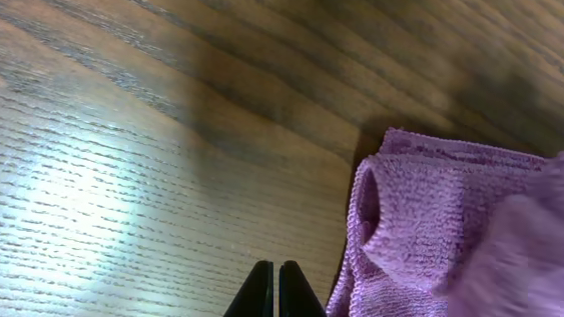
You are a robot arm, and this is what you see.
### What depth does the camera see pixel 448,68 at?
15.0cm

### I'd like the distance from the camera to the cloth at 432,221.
15.5cm

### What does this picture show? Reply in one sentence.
A crumpled purple cloth lies on a brown wood-grain surface, with the dark tips of a gripper visible at the bottom edge.

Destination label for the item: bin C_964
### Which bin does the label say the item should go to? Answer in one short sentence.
The item should go to bin C_964.

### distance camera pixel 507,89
16.2cm

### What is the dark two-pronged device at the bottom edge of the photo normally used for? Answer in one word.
Gripping

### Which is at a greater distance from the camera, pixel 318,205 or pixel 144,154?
pixel 318,205

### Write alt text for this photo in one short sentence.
A folded purple cloth rests on a wooden surface near a dark gripper.

